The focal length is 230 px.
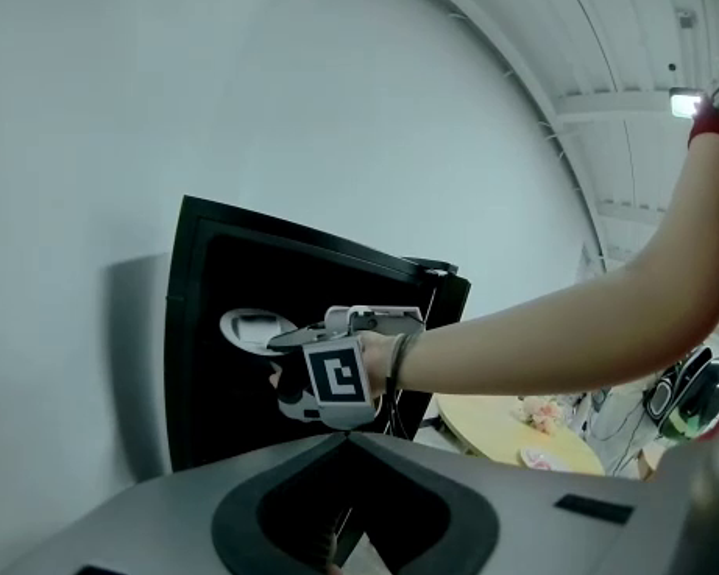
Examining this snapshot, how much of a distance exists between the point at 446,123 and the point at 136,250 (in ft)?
4.710

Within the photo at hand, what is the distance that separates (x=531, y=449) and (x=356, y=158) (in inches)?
43.37

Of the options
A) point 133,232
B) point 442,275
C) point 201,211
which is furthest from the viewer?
point 133,232

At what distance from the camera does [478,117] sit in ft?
3.944

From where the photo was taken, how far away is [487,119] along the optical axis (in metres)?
1.246

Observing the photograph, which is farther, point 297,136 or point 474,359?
point 297,136

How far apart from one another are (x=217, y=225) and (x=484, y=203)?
150.4cm

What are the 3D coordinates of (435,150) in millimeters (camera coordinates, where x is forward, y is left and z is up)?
(1077, -376, 679)

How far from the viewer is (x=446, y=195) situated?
1.166 metres

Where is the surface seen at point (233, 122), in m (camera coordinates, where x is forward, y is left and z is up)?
(0.626, 0.388, 0.541)

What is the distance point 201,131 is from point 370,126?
0.622 meters

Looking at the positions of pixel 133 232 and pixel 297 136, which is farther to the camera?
pixel 297 136

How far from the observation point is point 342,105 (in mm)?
806

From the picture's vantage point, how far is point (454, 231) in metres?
1.245

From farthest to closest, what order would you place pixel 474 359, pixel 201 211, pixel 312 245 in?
1. pixel 312 245
2. pixel 201 211
3. pixel 474 359

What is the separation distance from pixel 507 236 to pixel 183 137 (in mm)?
1858

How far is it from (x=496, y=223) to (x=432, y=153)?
69.7 cm

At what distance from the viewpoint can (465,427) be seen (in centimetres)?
51.6

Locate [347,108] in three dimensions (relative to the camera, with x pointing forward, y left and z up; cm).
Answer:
(81.8, 3.9, 70.0)

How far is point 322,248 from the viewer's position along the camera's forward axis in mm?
292

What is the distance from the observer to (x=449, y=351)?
0.545 ft

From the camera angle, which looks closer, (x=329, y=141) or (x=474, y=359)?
(x=474, y=359)

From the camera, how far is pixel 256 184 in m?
0.714
